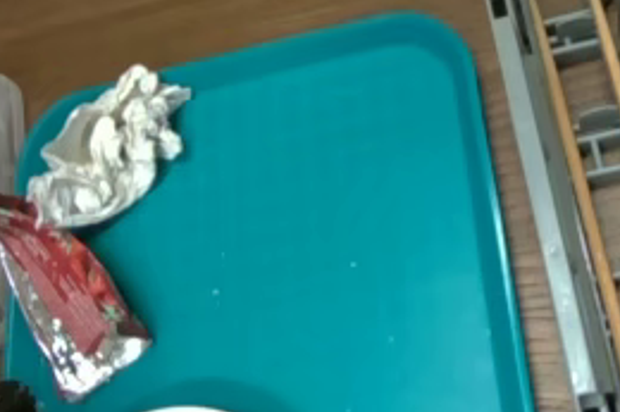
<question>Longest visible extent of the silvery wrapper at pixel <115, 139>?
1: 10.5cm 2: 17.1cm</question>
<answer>1</answer>
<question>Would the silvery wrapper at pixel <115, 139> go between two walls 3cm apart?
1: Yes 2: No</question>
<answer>2</answer>
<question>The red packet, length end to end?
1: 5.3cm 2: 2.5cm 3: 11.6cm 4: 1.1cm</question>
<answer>3</answer>
